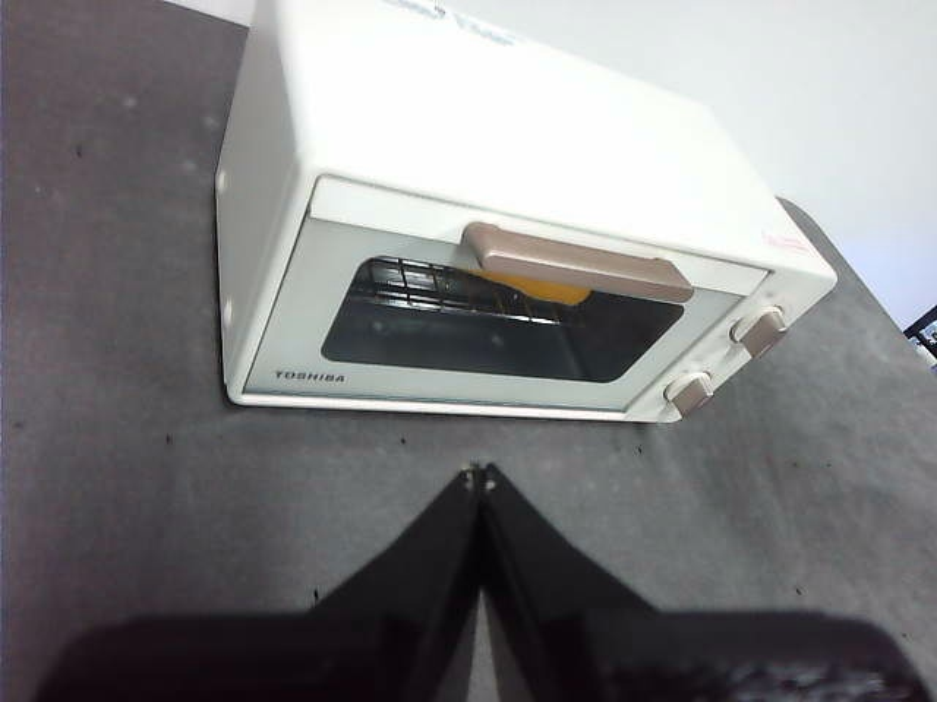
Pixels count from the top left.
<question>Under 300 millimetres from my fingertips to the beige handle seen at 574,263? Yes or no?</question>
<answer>yes</answer>
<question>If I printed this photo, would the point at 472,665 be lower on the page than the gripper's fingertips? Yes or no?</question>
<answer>yes</answer>
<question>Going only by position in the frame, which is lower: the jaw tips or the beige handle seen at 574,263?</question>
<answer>the jaw tips</answer>
